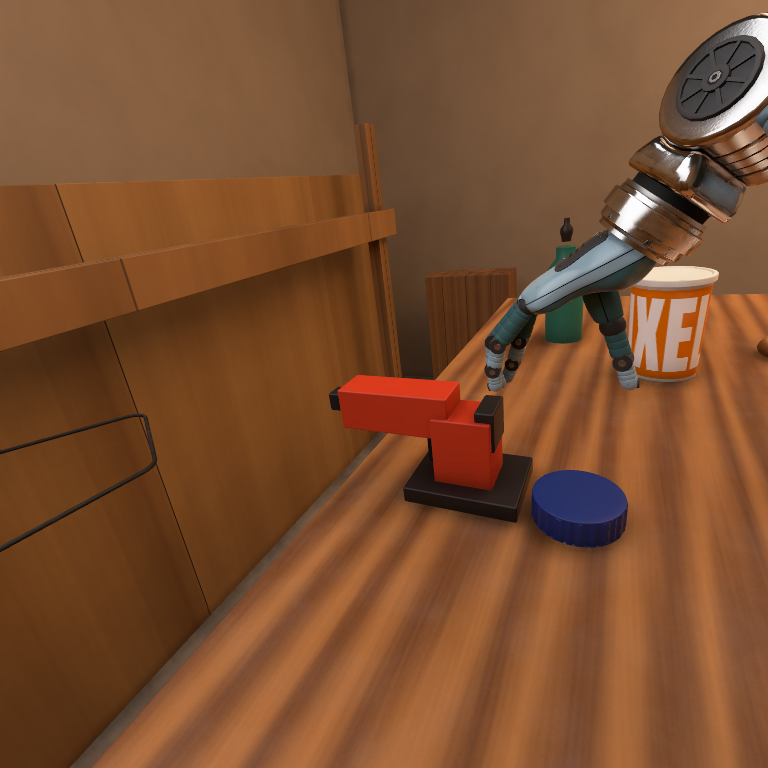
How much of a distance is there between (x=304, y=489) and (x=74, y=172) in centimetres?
123.8

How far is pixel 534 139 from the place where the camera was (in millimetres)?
2156

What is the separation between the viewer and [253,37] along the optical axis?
5.882 feet

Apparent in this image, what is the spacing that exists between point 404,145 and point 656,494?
2.421 m

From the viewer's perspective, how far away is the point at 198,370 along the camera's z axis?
49.89 inches

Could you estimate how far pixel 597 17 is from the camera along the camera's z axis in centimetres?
188.9

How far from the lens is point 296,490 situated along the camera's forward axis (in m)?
1.713

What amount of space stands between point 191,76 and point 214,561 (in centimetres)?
160.4

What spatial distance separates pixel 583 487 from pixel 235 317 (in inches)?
46.67

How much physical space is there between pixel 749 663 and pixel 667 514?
14.4 cm

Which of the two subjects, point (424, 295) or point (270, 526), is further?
point (424, 295)

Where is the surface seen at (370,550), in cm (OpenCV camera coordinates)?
(-1.2, 15.3, 41.7)

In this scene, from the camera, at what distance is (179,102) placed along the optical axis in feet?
4.979

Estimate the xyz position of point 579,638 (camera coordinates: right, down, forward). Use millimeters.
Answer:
(135, 176, 315)

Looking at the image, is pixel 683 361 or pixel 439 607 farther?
pixel 683 361

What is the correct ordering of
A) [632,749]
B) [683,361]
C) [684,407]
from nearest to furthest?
[632,749], [684,407], [683,361]

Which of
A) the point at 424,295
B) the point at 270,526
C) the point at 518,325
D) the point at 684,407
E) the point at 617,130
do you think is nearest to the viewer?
the point at 518,325

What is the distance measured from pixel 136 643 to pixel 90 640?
0.443 feet

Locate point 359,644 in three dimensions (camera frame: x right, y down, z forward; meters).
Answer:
(-0.018, 0.190, 0.330)

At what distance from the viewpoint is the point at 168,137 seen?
149.0 cm

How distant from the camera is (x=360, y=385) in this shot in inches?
19.41

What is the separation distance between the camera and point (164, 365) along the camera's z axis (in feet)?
3.837

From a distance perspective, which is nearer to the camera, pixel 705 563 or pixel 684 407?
pixel 705 563
